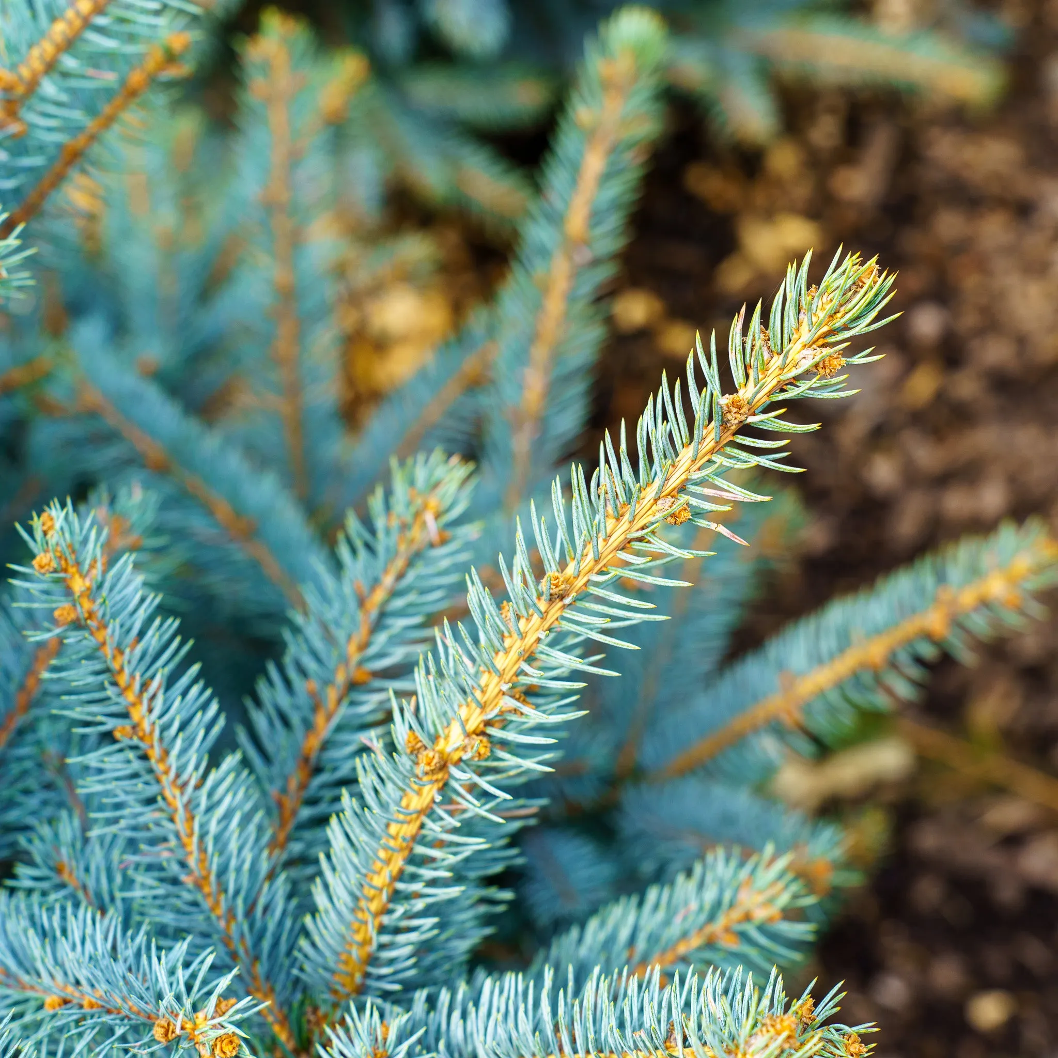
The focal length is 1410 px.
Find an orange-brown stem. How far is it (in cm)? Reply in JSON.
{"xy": [532, 634], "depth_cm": 22.5}
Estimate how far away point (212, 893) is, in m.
0.258
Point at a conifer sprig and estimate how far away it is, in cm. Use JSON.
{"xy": [544, 606], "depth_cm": 22.3}
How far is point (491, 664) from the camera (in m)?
0.229
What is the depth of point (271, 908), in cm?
26.6
